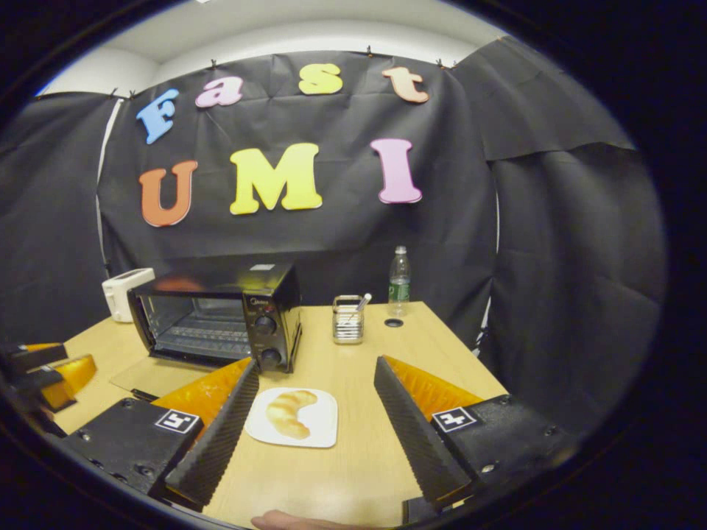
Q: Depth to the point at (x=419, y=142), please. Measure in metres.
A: 0.793m
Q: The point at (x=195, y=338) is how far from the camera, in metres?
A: 0.443m
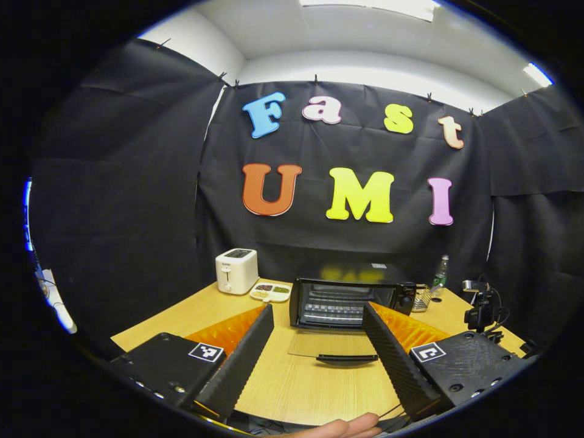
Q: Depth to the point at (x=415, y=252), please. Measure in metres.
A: 0.790m
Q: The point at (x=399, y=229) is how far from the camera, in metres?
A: 0.805m
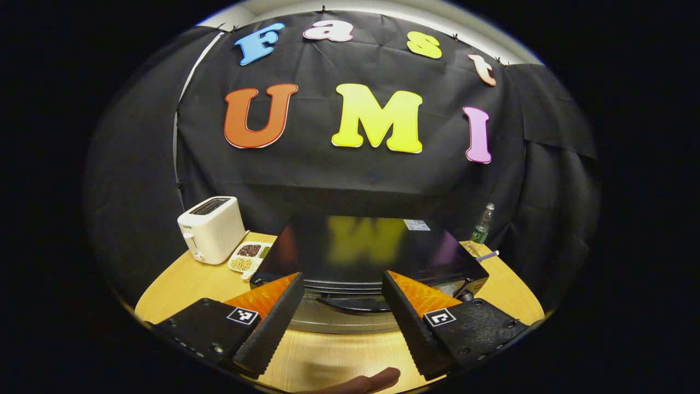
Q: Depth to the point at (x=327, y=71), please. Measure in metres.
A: 0.445m
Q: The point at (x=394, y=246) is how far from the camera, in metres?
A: 0.236m
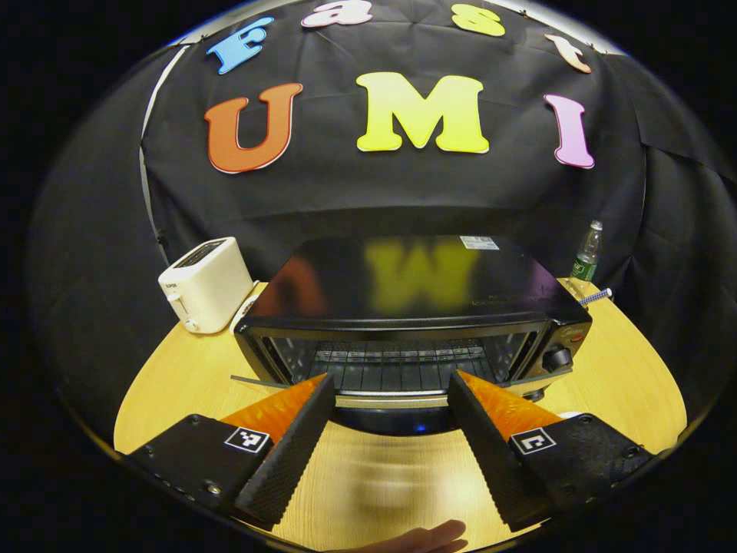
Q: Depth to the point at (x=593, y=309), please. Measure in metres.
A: 0.360m
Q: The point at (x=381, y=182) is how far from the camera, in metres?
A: 0.526m
